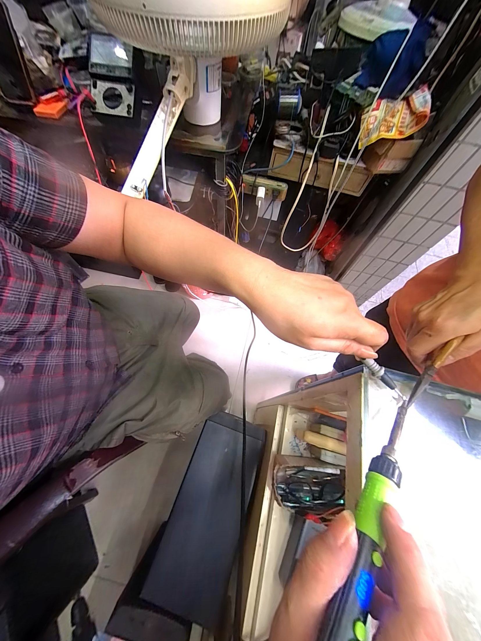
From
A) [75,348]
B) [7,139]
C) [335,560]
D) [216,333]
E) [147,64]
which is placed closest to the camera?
[335,560]

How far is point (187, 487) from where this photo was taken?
577mm

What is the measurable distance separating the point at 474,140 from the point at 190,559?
1.27m

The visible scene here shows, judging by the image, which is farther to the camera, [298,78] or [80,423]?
[298,78]

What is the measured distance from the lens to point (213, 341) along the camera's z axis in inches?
48.23

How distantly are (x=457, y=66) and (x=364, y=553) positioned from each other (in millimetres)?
993

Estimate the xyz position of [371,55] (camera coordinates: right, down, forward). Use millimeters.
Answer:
(392, -791, 625)

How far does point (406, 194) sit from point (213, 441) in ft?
3.23

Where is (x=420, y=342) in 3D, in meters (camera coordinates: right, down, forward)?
(0.209, 0.026, 0.243)

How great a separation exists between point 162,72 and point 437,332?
3.257 feet

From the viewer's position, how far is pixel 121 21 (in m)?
0.37

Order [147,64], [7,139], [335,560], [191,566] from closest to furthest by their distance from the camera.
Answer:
1. [335,560]
2. [7,139]
3. [191,566]
4. [147,64]

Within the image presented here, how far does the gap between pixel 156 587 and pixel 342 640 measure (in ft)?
2.05

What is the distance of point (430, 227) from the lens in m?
0.77

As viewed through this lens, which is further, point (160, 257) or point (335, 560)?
point (160, 257)

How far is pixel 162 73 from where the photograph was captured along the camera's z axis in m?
0.65

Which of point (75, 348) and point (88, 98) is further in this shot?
point (88, 98)

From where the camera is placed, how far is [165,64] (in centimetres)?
61.1

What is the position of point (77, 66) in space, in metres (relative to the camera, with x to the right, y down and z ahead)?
(-0.454, -0.710, 0.583)

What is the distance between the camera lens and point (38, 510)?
1.019 feet

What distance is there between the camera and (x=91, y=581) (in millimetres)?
774

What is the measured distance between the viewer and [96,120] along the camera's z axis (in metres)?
0.56

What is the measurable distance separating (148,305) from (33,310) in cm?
39.0
